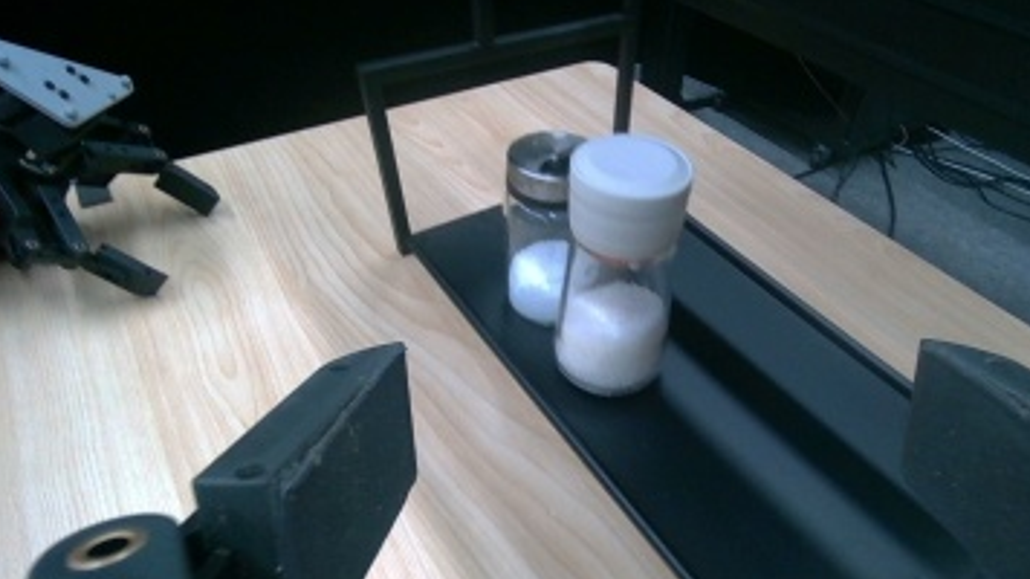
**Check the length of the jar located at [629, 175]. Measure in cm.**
about 13.8 centimeters

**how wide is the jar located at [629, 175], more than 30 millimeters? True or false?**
true

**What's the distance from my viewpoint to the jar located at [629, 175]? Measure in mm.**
about 278 millimeters

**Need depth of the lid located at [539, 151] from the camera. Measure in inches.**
about 13.7 inches

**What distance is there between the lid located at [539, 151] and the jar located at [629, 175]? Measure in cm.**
about 8.9 centimeters

